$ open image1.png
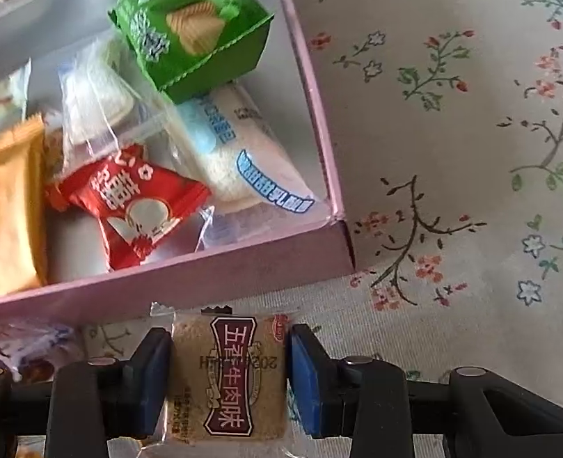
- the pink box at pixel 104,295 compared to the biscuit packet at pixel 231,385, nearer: the biscuit packet
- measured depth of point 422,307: 18.4 centimeters
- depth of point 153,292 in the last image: 18.4 centimeters
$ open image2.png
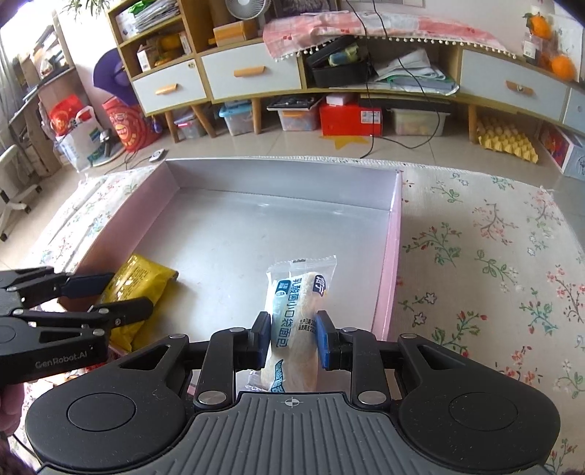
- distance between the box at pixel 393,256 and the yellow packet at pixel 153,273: 18.1 centimeters
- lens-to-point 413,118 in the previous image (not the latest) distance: 21.8 centimeters
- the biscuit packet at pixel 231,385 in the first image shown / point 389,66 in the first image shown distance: 17.1 centimeters
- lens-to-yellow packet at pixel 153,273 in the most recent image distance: 20.2 centimeters
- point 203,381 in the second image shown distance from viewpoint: 6.3 centimeters
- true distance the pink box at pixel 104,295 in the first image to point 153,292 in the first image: 1.8 centimeters
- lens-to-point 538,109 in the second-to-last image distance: 20.3 centimeters
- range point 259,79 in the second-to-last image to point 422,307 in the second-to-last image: 13.5 centimeters
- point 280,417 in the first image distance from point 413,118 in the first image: 14.7 centimeters
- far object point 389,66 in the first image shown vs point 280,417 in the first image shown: point 389,66 in the first image shown
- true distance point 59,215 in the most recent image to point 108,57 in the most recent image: 109.4 centimeters
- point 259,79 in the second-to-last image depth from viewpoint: 24.8 centimeters
